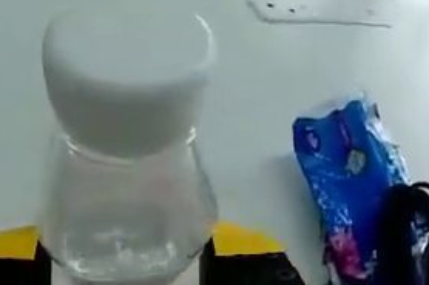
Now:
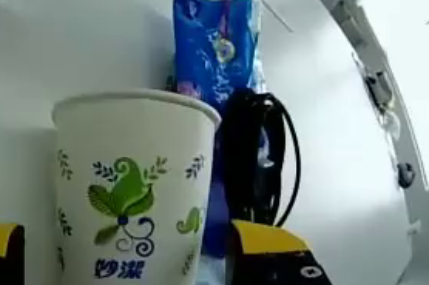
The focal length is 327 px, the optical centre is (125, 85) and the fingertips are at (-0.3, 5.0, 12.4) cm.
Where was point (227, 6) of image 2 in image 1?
[341, 117]
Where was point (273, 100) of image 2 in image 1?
[415, 185]
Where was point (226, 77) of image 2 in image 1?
[367, 184]
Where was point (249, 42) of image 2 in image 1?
[374, 142]
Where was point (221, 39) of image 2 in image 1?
[349, 153]
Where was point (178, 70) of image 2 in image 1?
[324, 211]
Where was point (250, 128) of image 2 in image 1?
[399, 236]
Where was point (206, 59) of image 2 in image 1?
[343, 181]
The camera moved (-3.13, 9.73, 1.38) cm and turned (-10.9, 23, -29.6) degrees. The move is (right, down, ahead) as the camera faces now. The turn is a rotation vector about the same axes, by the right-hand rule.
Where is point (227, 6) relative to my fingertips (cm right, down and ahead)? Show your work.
Match in image 1: (341, 117)
Lens distortion: too large to triangulate
Depth by eye ≈ 24.5 cm
Right of the camera ≈ 8.1 cm
Down from the camera ≈ -6.2 cm
Offset = (right, down, depth) - fingertips = (8.1, -6.2, 24.5) - (-0.3, 5.0, 12.4) = (8.4, -11.2, 12.1) cm
Between the fingers? no
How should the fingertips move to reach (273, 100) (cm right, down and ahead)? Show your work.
Match in image 1: (415, 185)
Lens distortion: too large to triangulate
Depth by eye ≈ 21.2 cm
Right of the camera ≈ 10.4 cm
Down from the camera ≈ 1.1 cm
Offset = (right, down, depth) - fingertips = (10.4, 1.1, 21.2) - (-0.3, 5.0, 12.4) = (10.7, -3.9, 8.8) cm
Between the fingers? no
